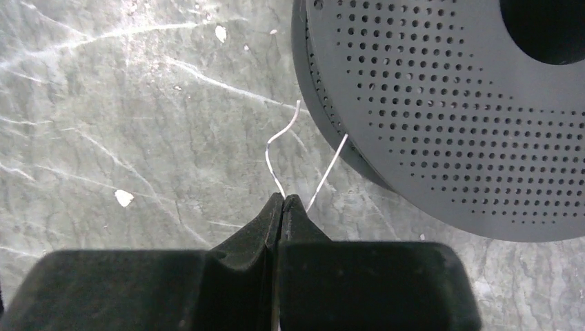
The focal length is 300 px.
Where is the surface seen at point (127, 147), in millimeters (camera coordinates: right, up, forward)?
(-95, 9, 166)

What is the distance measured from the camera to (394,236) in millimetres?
189

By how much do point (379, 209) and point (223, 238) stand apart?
3.79 inches

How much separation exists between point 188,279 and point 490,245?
22.0cm

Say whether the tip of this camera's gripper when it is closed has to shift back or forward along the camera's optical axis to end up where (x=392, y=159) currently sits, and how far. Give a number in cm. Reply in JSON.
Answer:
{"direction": "back", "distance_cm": 3.7}

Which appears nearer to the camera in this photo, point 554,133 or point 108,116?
point 554,133

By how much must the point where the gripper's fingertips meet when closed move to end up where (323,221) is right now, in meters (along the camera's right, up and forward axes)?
(0.021, -0.016, 0.033)

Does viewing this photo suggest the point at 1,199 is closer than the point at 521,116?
No

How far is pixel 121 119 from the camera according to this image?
0.163 m

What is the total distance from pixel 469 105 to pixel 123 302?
0.122 meters

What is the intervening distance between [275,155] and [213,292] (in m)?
0.140

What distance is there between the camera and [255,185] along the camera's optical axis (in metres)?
0.176

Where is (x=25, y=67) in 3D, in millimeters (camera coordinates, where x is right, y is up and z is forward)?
(-143, 51, 155)

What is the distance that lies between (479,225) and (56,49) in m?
0.220

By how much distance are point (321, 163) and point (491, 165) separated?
0.087 meters

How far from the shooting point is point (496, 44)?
4.35 inches

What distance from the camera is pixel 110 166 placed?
16.6 centimetres

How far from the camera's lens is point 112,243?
0.171m

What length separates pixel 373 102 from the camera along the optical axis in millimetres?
109

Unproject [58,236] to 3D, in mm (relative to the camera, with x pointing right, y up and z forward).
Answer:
(-136, -41, 167)

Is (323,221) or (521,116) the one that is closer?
(521,116)

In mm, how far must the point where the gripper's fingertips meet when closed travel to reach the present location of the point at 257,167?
35

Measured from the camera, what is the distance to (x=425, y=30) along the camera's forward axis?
10.7cm

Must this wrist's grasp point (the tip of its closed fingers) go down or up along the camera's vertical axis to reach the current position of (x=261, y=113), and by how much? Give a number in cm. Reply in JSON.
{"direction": "up", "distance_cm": 4.8}

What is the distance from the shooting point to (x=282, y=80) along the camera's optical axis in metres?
0.170
